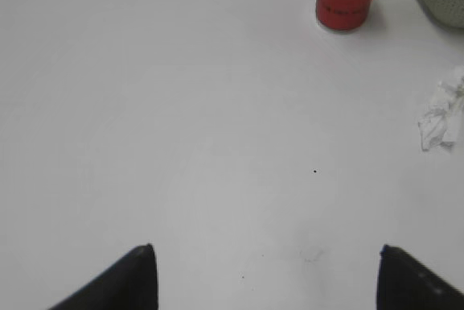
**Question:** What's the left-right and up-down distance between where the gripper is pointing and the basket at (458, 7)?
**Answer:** right by 19.8 centimetres, then up by 7.9 centimetres

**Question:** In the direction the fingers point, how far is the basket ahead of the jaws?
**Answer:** around 33.2 centimetres

